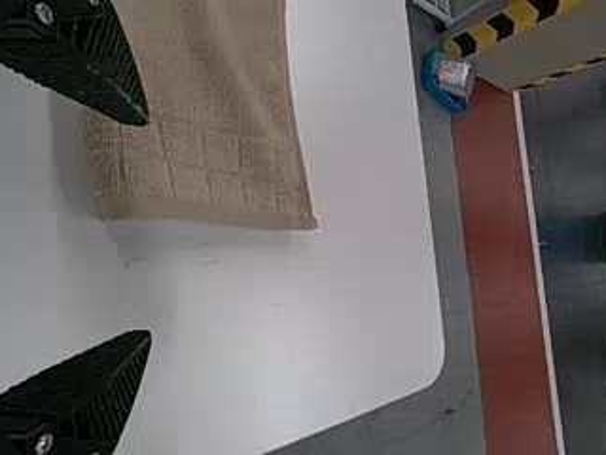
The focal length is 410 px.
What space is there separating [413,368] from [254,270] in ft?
0.68

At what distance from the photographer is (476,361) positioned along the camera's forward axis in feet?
6.44

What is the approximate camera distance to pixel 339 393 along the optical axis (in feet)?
1.12

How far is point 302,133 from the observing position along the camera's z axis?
1.154ft

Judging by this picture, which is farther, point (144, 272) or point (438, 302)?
point (438, 302)

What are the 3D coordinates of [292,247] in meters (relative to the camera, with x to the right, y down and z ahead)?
(-0.008, 0.016, 0.329)

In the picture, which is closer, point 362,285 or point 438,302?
point 362,285

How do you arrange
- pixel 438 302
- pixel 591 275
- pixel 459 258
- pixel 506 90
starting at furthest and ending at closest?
pixel 591 275 → pixel 506 90 → pixel 459 258 → pixel 438 302

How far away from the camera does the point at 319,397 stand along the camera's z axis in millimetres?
326

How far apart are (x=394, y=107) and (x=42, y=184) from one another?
0.34 m

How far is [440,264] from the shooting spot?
1.89 meters

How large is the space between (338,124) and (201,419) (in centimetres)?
26.8

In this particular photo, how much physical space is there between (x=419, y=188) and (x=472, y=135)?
2.04 metres

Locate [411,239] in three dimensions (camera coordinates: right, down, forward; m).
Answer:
(0.114, 0.013, 0.429)

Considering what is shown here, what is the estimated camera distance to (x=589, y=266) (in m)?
3.19

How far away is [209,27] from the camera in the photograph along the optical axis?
0.30 m

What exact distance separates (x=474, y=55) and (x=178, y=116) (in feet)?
7.58

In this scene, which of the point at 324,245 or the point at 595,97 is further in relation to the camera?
the point at 595,97

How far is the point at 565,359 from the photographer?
262.1 centimetres

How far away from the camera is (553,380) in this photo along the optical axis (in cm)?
247.2

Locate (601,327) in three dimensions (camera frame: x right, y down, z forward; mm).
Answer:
(2346, 782, 3152)

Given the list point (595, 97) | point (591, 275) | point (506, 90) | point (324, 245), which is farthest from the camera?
point (595, 97)

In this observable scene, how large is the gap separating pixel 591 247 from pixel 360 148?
370.3 centimetres
